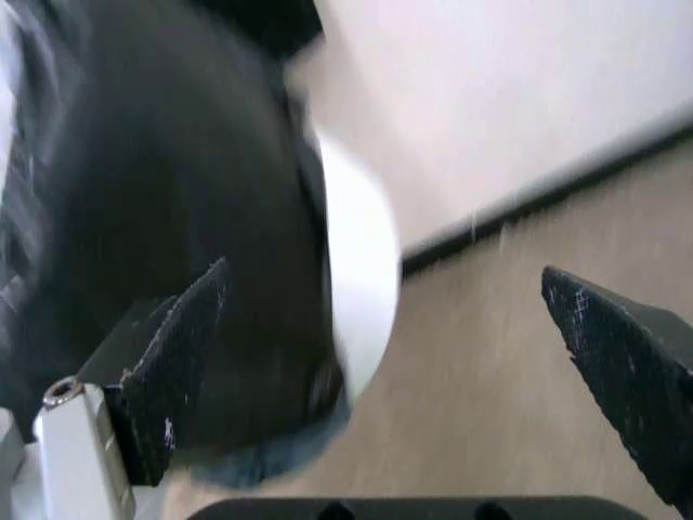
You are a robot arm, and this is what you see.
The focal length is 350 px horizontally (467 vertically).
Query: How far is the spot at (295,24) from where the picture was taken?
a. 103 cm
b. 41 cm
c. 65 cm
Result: b.
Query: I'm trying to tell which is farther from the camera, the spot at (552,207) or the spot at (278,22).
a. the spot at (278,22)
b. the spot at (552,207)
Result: b.
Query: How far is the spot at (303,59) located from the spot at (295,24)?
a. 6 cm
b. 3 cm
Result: a.
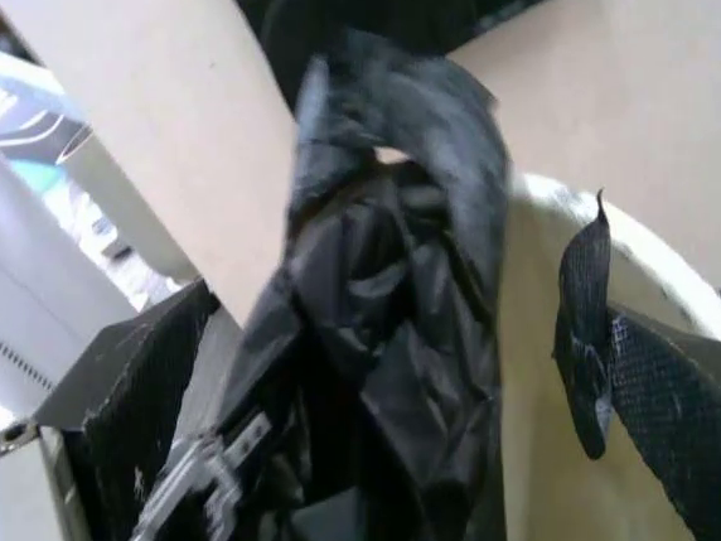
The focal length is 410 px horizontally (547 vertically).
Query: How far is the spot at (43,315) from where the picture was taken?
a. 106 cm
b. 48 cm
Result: a.
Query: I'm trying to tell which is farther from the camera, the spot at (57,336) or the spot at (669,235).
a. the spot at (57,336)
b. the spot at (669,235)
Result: a.
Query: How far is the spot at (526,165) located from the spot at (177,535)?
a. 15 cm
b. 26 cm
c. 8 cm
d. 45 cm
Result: d.
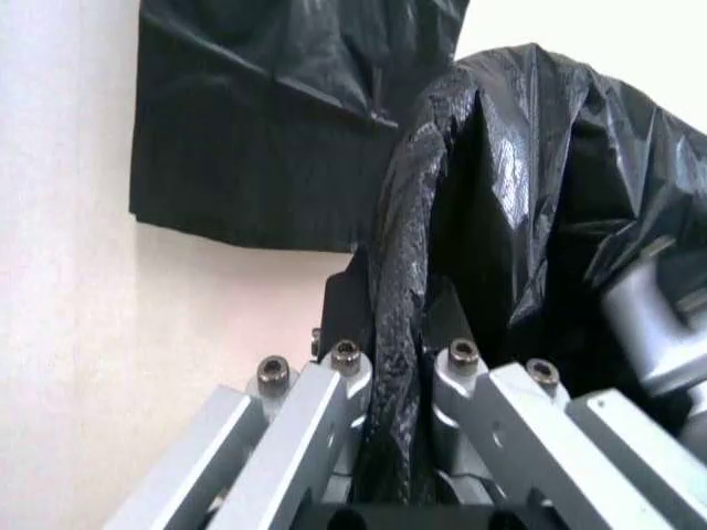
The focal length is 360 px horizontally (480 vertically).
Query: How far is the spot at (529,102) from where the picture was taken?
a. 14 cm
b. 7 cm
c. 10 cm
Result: a.
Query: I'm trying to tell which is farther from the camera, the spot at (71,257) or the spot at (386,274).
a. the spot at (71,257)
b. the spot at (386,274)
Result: a.
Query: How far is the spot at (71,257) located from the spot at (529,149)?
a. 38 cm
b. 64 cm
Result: a.
